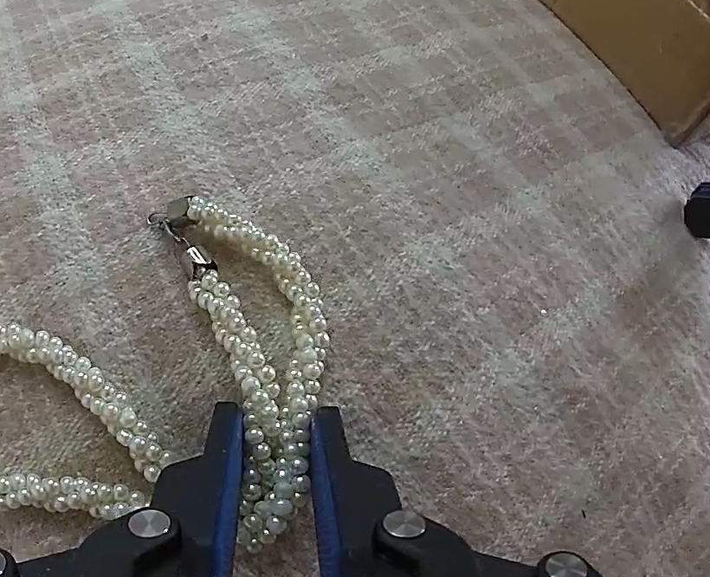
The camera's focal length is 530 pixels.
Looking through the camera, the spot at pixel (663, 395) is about 157 mm away.
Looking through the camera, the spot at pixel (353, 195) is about 161 mm away.
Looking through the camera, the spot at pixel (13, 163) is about 140 mm away.
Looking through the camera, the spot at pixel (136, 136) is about 155 mm away.
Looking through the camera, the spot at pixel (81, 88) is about 160 mm away.
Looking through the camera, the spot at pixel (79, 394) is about 114 mm away.
